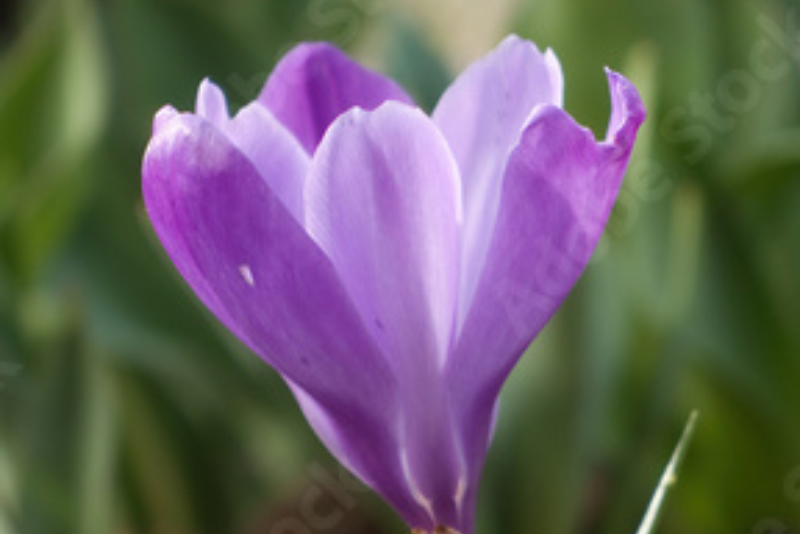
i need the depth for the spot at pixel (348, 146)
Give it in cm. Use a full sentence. From the lens, the spot at pixel (348, 146) is about 25.2 centimeters away.
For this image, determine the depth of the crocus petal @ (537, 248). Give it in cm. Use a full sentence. The distance from the camera to the crocus petal @ (537, 248) is 25.5 centimeters.
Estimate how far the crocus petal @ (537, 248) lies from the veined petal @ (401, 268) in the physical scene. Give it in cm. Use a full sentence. Between the veined petal @ (401, 268) and the crocus petal @ (537, 248), the distance is 1.5 centimeters.
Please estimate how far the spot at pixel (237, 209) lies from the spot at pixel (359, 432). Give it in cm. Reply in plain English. Straight-line distance, the spot at pixel (237, 209) to the spot at pixel (359, 432): 3.0 centimeters.
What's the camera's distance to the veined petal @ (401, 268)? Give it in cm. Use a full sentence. The picture puts the veined petal @ (401, 268) at a depth of 25.7 centimeters.
